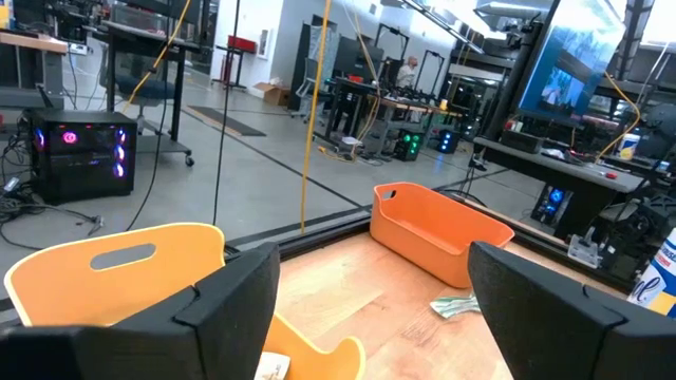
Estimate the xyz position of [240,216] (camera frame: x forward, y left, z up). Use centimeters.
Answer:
(195.3, 57.5, -13.1)

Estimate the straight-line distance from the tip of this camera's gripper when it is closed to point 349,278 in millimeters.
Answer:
323

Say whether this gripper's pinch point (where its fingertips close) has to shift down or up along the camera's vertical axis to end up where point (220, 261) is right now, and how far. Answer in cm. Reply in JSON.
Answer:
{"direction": "down", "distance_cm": 3.9}

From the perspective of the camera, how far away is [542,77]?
921 mm

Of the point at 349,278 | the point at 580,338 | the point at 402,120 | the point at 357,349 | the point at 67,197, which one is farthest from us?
the point at 402,120

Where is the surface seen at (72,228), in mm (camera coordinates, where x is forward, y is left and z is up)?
(1497, 1188, -153)

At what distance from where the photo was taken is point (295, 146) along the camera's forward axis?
140.43 inches

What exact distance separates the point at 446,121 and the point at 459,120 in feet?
0.591

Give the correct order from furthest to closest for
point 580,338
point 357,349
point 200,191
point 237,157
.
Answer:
point 237,157, point 200,191, point 357,349, point 580,338

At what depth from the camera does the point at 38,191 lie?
5.408 ft

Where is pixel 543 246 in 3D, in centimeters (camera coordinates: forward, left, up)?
(66.5, -39.7, -10.3)

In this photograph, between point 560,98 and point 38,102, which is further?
point 38,102

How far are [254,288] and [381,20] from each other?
4655 mm

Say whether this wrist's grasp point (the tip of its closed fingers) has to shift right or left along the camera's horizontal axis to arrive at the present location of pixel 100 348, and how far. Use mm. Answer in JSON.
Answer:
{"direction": "left", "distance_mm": 38}

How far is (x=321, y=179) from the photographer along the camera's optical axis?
2875 mm

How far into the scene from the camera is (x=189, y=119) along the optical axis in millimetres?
3558

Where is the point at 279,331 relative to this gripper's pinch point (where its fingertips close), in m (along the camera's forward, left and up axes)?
(0.135, 0.054, -0.080)

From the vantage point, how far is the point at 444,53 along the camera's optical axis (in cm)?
415.3

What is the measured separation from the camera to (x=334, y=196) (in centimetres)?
262.4

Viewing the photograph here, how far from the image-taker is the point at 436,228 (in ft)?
1.968

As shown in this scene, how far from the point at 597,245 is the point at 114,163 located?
2033 millimetres

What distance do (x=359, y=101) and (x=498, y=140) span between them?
2891 millimetres

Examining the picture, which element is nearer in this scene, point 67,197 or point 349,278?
point 349,278

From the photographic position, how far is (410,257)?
1.591ft

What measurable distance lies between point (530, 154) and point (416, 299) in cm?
82.2

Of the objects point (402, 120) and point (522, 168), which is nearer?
point (522, 168)

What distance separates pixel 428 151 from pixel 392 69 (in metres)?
1.653
